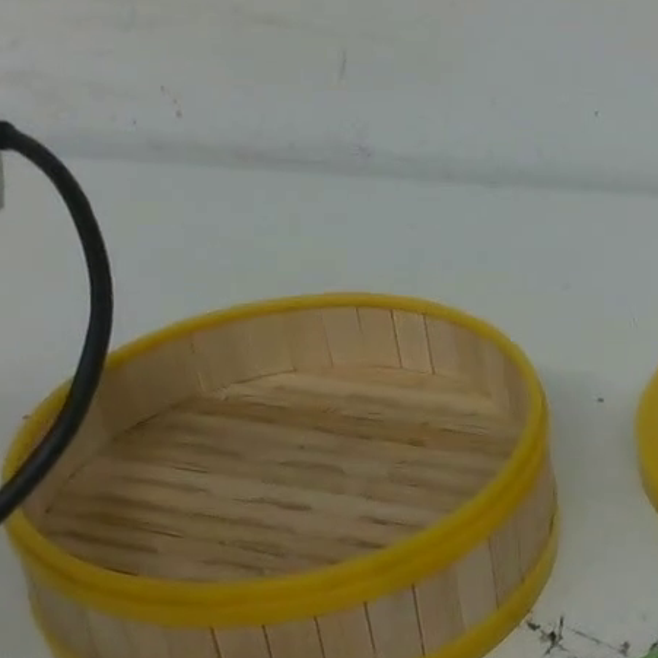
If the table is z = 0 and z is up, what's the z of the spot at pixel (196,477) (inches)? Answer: 1.3 inches.
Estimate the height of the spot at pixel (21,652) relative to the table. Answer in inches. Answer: 0.0 inches.
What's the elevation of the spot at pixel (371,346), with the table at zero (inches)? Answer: 1.8 inches.
